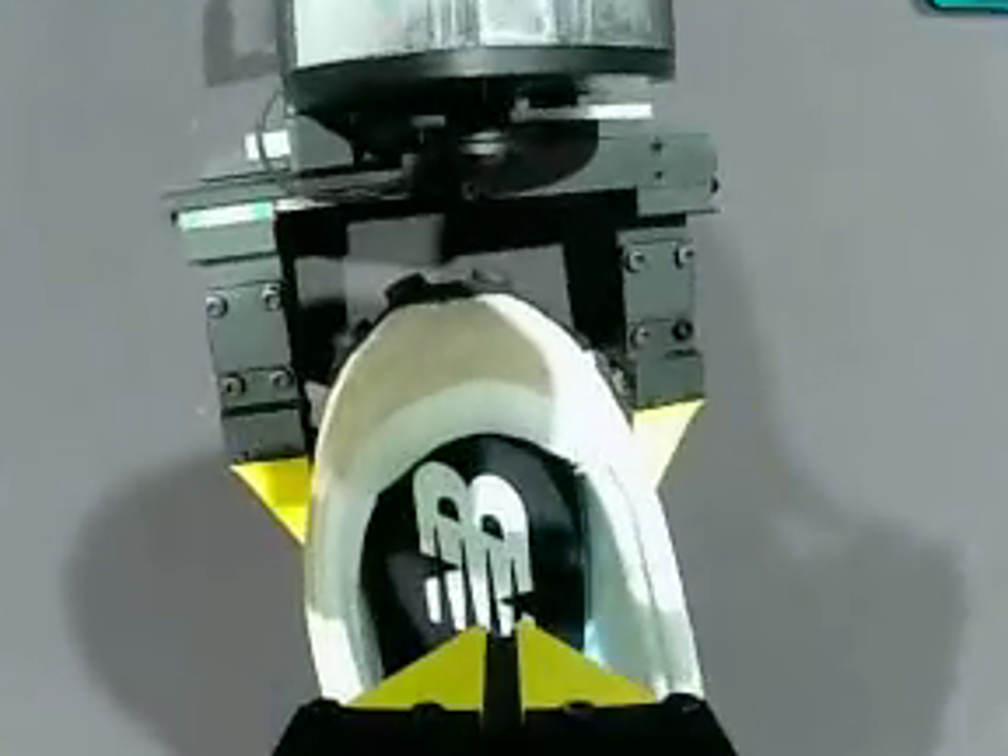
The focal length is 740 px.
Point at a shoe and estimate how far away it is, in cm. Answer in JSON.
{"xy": [481, 481], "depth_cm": 18.9}
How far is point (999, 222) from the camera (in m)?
0.255
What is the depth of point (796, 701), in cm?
24.3
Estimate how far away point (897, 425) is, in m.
0.248
